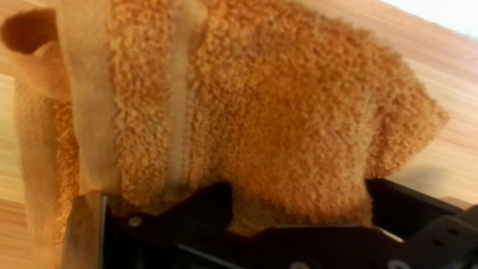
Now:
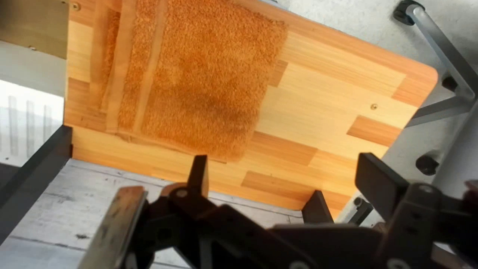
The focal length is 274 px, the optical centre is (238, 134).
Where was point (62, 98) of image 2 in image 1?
out of view
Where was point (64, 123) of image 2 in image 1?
out of view
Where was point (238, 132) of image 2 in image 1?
out of view
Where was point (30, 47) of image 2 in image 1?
out of view
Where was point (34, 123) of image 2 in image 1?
out of view
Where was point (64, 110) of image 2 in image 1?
out of view
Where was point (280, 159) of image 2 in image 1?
out of view
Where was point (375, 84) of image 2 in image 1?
out of view
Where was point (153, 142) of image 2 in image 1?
out of view
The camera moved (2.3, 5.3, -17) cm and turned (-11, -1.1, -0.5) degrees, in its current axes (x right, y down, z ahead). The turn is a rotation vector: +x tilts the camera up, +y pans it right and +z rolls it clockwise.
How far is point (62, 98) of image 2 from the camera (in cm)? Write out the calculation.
In image 1: out of view, so can't triangulate
Depth ≈ 30.9 cm
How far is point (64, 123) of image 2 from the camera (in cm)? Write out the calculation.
In image 1: out of view, so can't triangulate
Depth ≈ 32.3 cm
